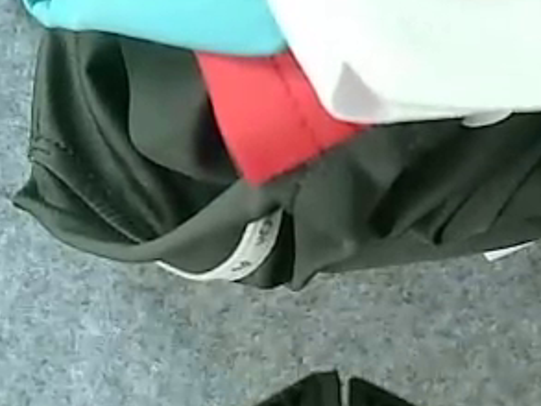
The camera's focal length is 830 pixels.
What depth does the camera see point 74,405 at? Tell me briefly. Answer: The depth of point 74,405 is 0.267 m.
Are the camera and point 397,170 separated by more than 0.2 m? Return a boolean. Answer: False
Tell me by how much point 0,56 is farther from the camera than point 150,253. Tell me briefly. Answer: The depth of point 0,56 exceeds that of point 150,253 by 0.101 m.
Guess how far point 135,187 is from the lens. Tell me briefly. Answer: Point 135,187 sits 0.231 m from the camera.
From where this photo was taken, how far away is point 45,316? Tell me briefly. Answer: The distance from the camera to point 45,316 is 0.270 m.
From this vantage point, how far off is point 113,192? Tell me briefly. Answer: The distance from the camera to point 113,192 is 0.232 m.
